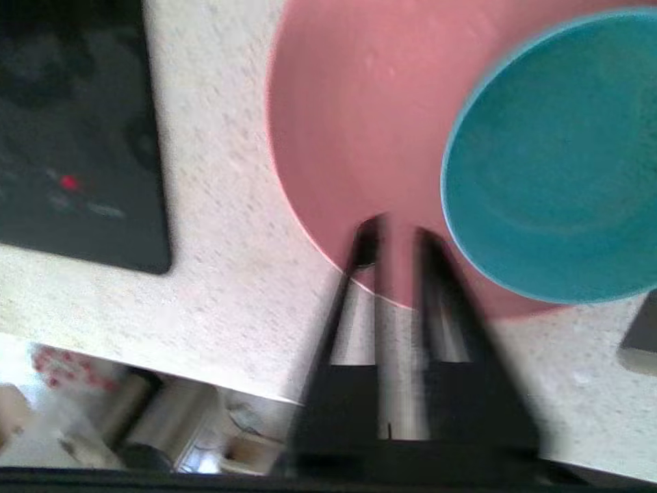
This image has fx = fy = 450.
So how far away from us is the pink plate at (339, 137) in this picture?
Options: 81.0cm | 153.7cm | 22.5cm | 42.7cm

22.5cm

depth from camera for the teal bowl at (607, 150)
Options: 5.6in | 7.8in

7.8in

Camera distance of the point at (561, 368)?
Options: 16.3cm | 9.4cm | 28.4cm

28.4cm

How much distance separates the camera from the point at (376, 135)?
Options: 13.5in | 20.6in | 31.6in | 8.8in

8.8in

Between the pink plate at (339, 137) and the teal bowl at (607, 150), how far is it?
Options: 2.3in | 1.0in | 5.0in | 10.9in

5.0in

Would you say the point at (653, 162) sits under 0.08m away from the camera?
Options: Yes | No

No

